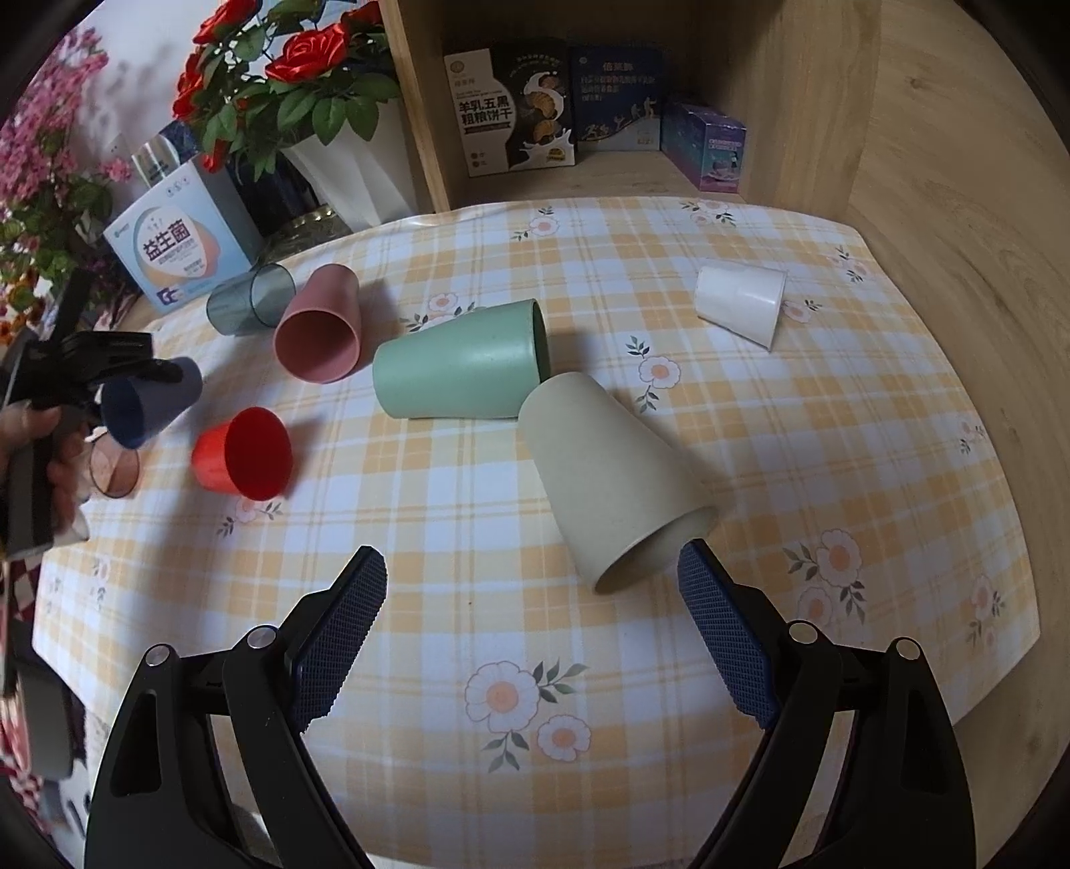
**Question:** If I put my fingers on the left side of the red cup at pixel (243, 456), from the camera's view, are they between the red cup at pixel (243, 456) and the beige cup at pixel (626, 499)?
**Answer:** no

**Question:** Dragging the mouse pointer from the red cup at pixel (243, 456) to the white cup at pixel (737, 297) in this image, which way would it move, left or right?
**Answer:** right

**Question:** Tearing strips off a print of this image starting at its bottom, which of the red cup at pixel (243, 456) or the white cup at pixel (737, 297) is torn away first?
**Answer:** the red cup

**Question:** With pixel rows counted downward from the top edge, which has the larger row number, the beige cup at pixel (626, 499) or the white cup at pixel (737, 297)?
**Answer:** the beige cup

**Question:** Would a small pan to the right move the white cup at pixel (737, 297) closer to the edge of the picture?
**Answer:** no

